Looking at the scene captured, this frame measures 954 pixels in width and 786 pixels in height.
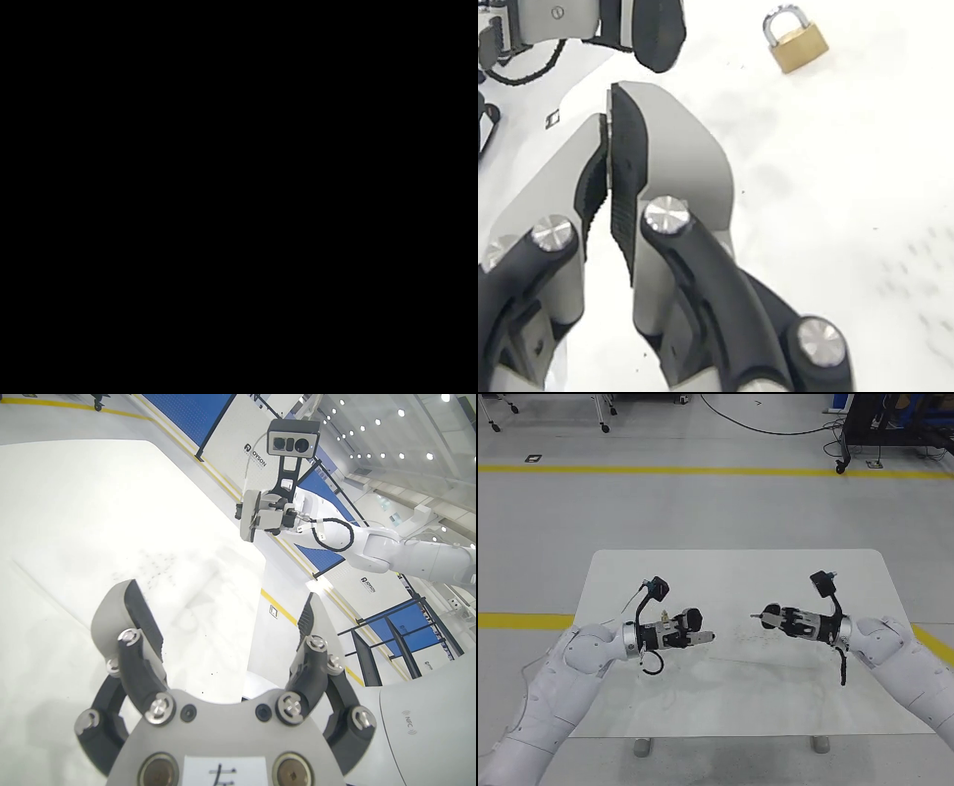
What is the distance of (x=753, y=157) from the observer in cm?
39.0

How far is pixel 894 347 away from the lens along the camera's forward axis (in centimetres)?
27.0

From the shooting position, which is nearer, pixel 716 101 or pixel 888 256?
pixel 888 256

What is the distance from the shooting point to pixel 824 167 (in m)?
0.352

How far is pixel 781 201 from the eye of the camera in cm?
35.4

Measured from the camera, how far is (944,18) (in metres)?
0.368

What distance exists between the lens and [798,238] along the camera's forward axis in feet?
1.086

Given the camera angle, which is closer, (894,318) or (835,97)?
(894,318)

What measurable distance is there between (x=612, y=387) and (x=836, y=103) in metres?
0.277

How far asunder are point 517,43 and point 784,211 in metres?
0.225

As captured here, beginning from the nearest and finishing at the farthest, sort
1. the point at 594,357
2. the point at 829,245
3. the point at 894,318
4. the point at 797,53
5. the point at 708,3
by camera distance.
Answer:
the point at 894,318 → the point at 829,245 → the point at 594,357 → the point at 797,53 → the point at 708,3

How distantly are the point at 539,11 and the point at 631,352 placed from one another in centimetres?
25.8

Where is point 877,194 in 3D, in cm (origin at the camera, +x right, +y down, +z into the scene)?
(10.1, -0.4, 32.0)

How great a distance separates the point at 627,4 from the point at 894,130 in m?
0.203

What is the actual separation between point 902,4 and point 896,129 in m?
0.133

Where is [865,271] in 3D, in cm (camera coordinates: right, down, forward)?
(8.5, 4.1, 29.7)

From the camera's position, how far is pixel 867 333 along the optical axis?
10.98 inches

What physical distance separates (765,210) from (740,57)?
0.195 metres

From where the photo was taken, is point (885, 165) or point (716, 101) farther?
point (716, 101)

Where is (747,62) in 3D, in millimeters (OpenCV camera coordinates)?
(37, -139, 465)

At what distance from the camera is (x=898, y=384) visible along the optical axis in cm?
25.9

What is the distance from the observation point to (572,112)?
1.995 feet

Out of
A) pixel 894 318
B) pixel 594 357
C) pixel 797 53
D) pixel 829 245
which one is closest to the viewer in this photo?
pixel 894 318
